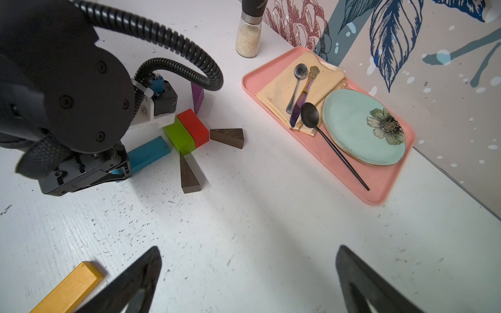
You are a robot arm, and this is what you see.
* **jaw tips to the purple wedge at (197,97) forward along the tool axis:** 290 millimeters
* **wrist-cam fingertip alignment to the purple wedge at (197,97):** Left by 104 millimeters, then up by 27 millimeters
